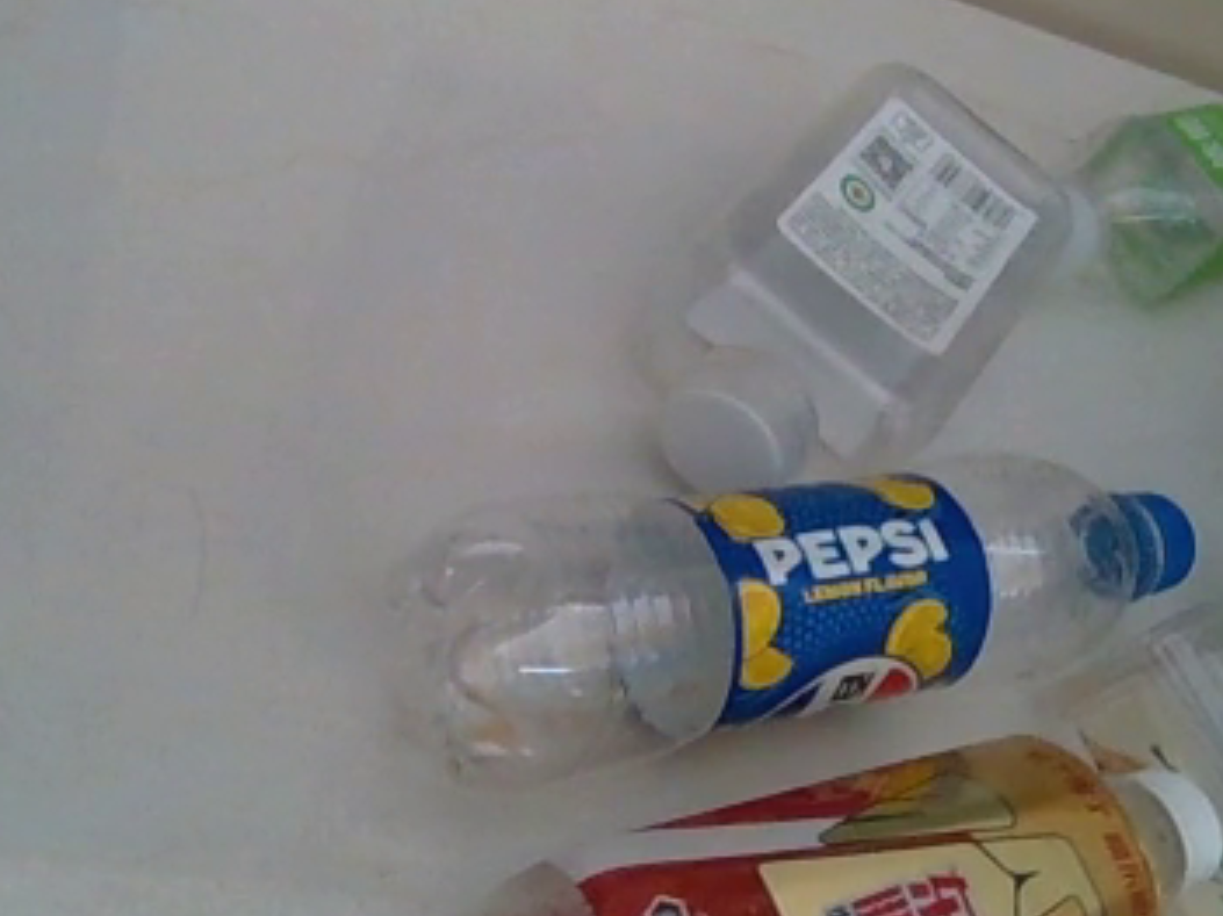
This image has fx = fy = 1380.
Confirm or deny: the blue-label Pepsi bottle is wider than 1 in.
A. Yes B. No
A
